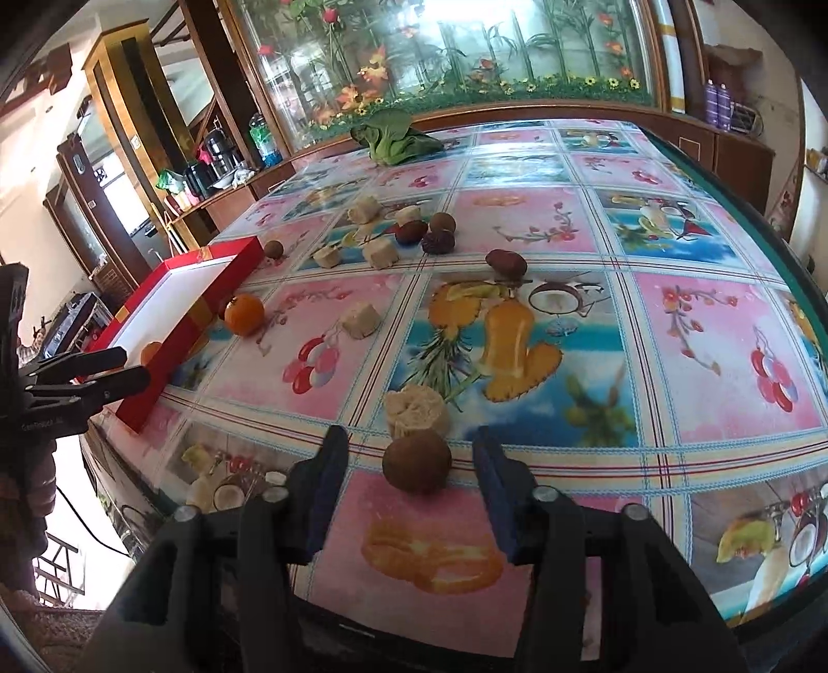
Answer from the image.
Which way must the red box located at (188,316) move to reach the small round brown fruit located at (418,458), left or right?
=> right
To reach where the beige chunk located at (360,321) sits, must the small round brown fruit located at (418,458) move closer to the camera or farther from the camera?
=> farther
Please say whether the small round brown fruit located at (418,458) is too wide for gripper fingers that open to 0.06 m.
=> No.
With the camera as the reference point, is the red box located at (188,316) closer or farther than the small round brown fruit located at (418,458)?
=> farther
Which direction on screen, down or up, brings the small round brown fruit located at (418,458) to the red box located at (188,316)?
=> up
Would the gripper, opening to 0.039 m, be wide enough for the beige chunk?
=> Yes.
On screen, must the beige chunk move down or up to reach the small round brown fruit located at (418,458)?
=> down
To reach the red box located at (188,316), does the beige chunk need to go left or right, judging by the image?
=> left
